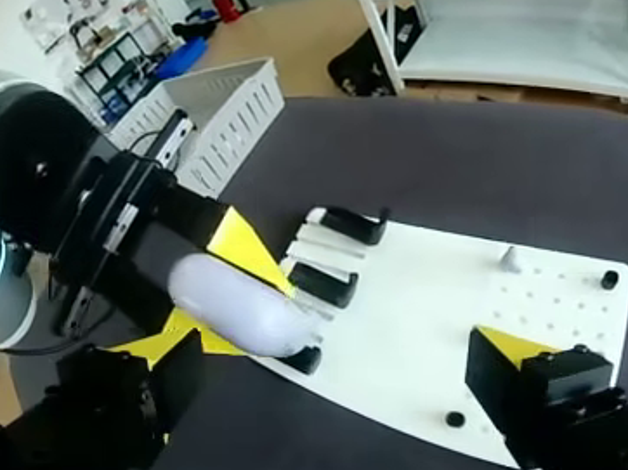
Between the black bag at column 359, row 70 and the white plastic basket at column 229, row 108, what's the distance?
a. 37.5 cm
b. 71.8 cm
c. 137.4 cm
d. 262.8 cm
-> c
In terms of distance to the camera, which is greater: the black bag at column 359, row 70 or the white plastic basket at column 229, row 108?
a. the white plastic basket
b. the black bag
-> b
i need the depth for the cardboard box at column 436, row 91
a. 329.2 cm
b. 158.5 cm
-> b
